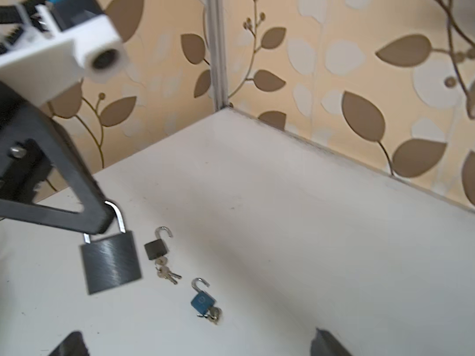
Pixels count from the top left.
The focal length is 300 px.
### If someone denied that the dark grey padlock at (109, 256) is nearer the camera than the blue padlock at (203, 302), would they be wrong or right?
Wrong

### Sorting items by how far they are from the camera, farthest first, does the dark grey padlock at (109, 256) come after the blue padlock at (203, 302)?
Yes

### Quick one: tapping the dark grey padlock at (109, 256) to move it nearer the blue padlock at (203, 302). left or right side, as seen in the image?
Left

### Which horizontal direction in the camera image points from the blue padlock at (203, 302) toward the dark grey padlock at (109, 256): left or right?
Left

